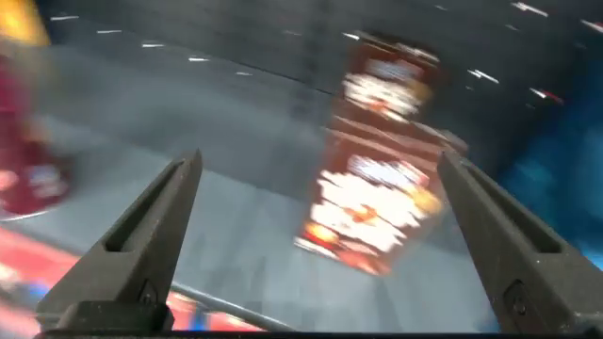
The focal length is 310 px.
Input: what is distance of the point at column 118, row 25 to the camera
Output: approximately 46 centimetres
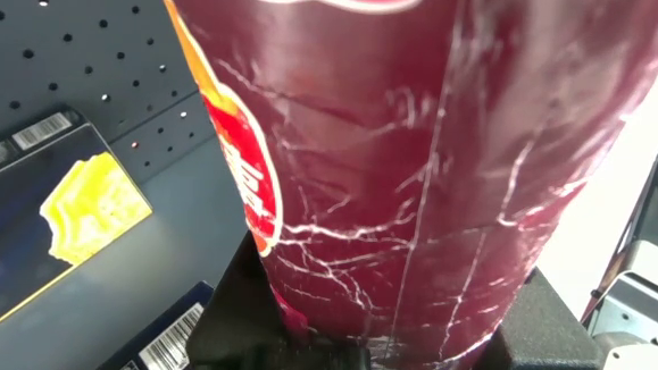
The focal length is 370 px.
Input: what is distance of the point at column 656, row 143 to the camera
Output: approximately 55 centimetres
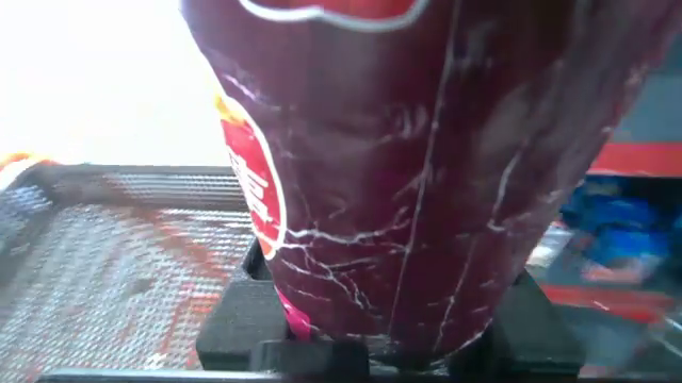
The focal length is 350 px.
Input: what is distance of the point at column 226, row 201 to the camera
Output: approximately 55 centimetres
